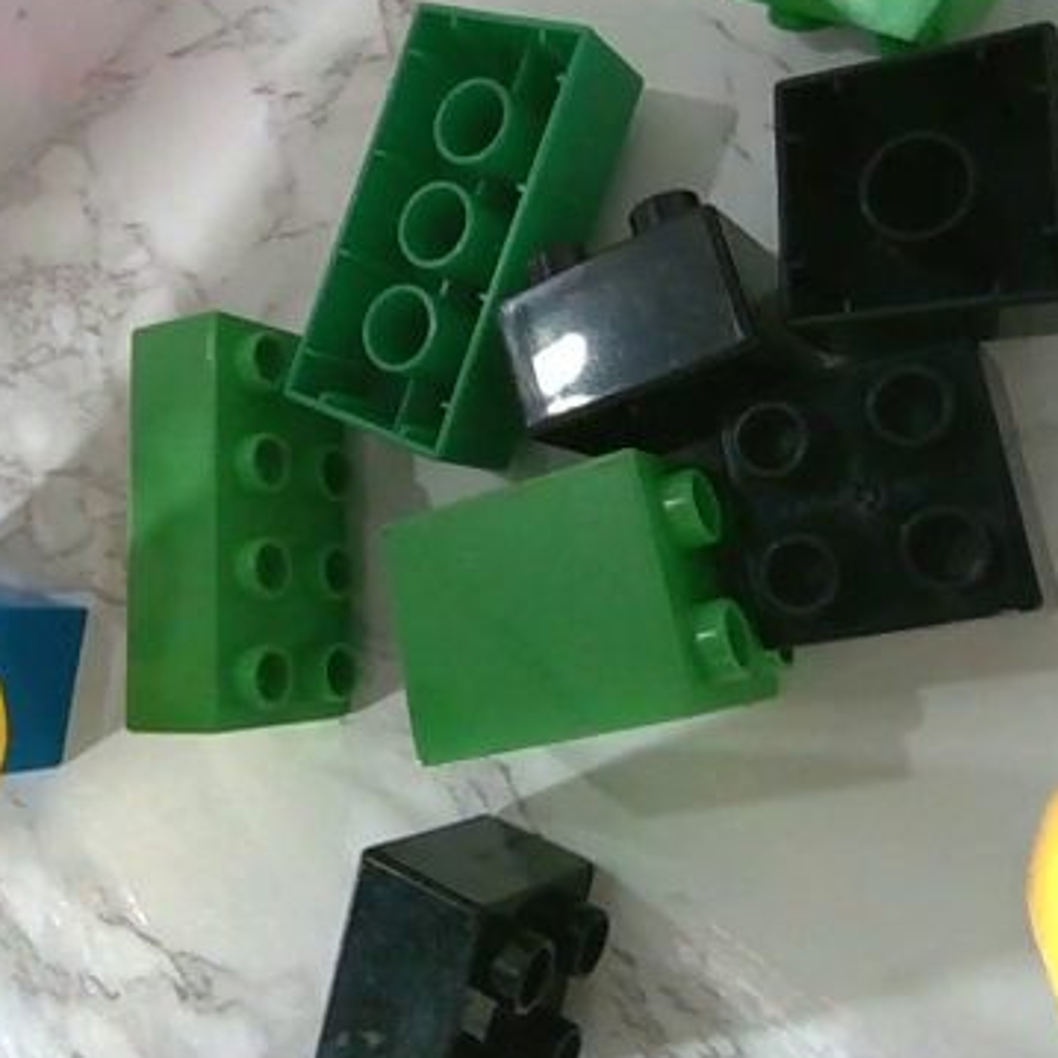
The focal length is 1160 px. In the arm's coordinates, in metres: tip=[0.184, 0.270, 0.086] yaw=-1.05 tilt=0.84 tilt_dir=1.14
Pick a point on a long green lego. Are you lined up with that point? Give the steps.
Long green lego: pixel (558, 602)
Going straight down, the gripper lands at: (770, 770)
Offset right in the picture ≈ -0.013 m
Offset up in the picture ≈ 0.021 m
Picture right, in the arm's axes = (cos(yaw), sin(yaw)) = (cos(-1.05), sin(-1.05)) = (0.498, -0.867)
Picture up, in the arm's axes = (-sin(yaw), cos(yaw)) = (0.867, 0.498)
Move = offset right × picture right + offset up × picture up = -0.013 × (0.498, -0.867) + 0.021 × (0.867, 0.498) = (0.012, 0.022) m
Target = tip + move = (0.184, 0.270) + (0.012, 0.022) = (0.196, 0.292) m
Length of the move = √(0.012² + 0.022²) = 0.025 m
Lined up (within 0.02 m)? 0.025 ≥ 0.02, so no
